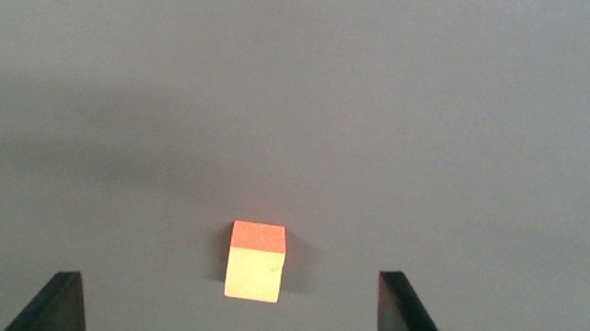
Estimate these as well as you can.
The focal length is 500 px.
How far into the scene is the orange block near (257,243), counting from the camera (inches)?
21.9

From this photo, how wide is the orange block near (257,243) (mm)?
58

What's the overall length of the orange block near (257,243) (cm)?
8.4

